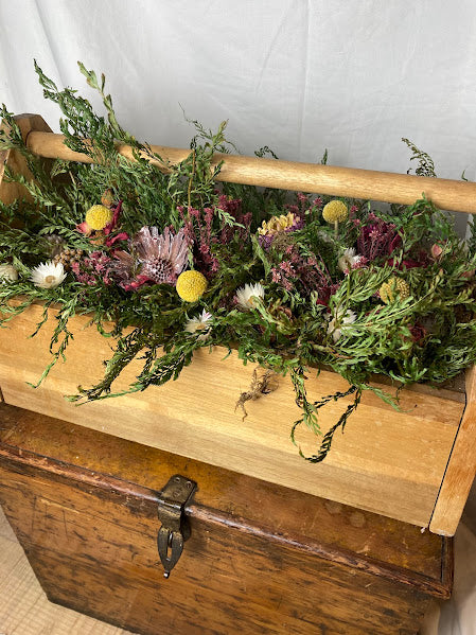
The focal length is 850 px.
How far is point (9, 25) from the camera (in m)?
0.97
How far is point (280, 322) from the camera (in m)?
0.69
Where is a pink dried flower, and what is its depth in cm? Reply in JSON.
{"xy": [160, 253], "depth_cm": 76.5}
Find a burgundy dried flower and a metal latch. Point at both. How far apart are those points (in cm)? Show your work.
Burgundy dried flower: at (377, 239), depth ≈ 76.7 cm
Metal latch: at (173, 519), depth ≈ 81.8 cm
Gap across the image ≈ 32.5 cm
Depth gap = 81.8 − 76.7 = 5.1 cm
Distance = √(gap across the image² + depth gap²) = √(32.5² + 5.1²) = 32.9 cm
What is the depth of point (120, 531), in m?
0.89
